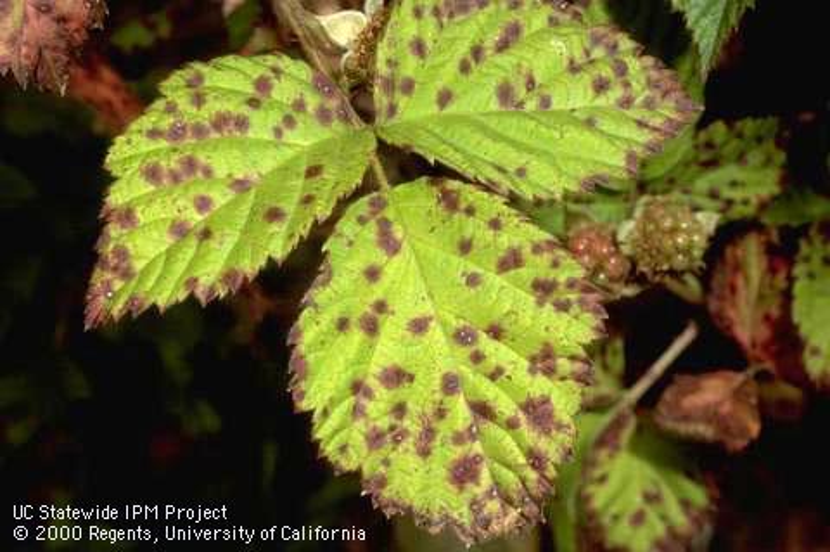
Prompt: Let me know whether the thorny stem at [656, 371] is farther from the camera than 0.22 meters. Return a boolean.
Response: true

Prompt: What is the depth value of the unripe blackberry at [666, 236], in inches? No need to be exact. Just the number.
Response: 11

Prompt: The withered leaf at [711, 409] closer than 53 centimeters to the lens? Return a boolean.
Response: true

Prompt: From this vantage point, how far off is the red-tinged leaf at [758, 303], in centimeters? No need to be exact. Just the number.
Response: 31

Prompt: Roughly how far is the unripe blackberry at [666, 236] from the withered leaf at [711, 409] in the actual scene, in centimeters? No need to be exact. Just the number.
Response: 4

